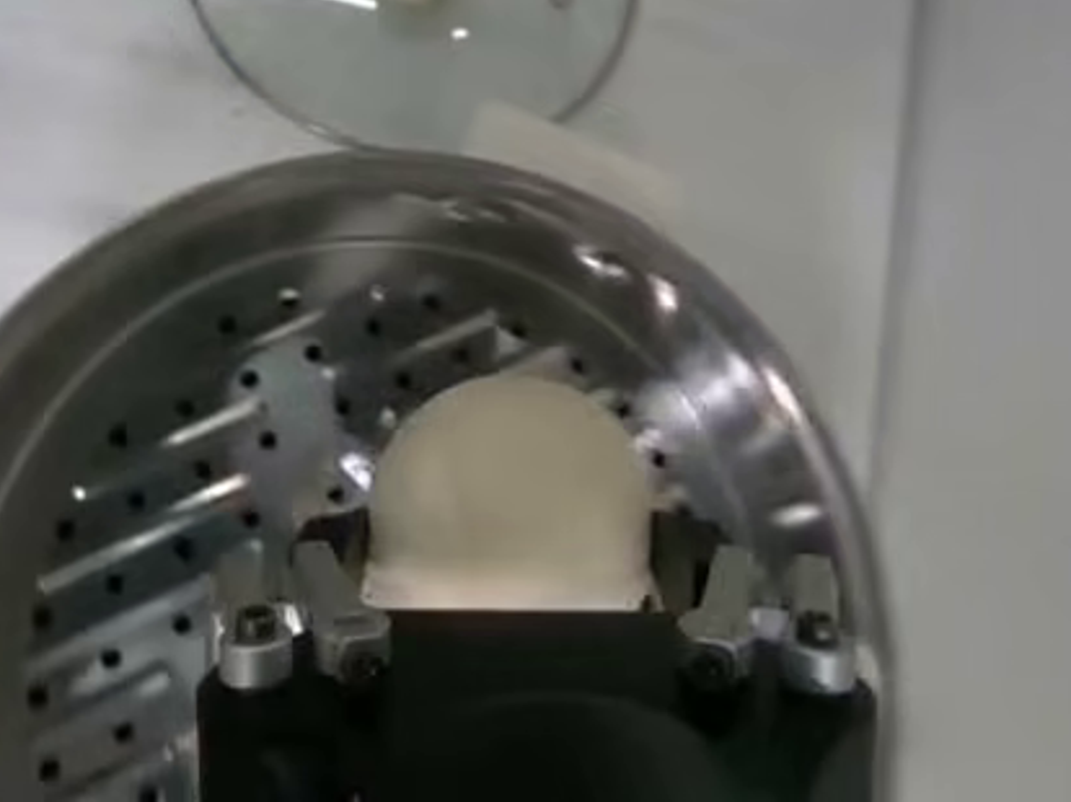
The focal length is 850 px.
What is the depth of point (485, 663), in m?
0.150
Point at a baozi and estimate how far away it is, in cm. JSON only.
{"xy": [503, 498], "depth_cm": 21.5}
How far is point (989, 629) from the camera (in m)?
0.403
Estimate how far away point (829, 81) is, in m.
0.554
